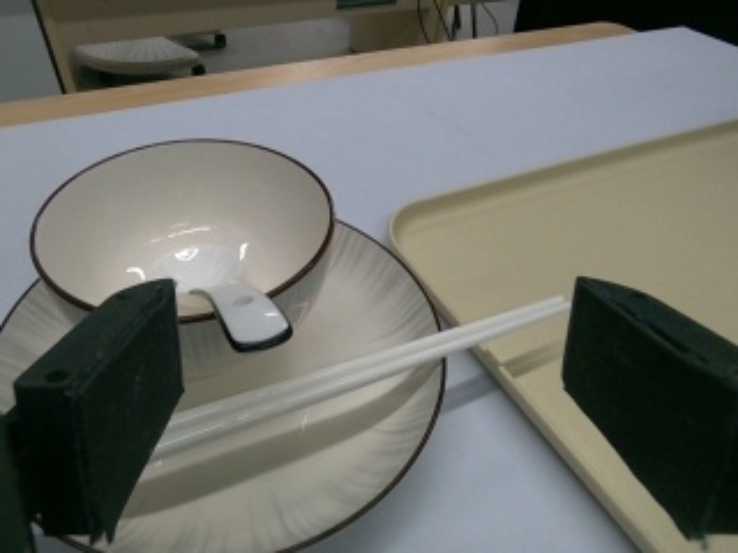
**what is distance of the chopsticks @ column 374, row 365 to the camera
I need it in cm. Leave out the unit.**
19.3

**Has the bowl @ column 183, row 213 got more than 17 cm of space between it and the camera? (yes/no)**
yes

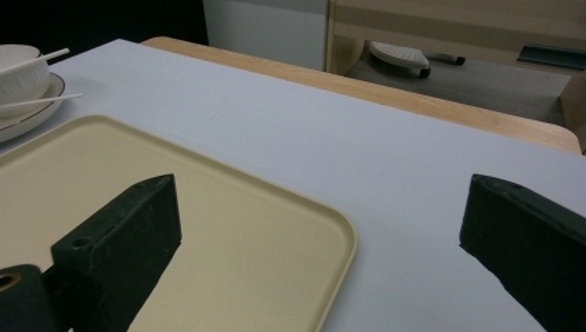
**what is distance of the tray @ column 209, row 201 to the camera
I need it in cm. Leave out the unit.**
28.6

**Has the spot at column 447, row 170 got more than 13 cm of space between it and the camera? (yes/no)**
yes

